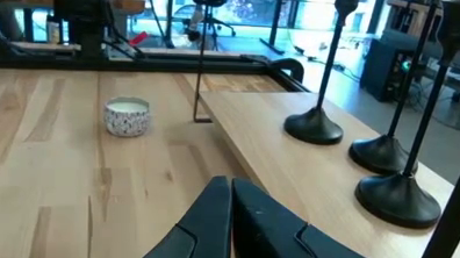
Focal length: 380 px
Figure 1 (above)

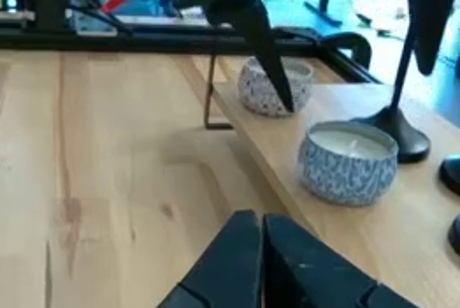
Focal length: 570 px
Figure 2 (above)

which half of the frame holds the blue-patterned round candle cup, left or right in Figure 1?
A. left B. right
A
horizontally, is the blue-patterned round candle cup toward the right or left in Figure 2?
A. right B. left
A
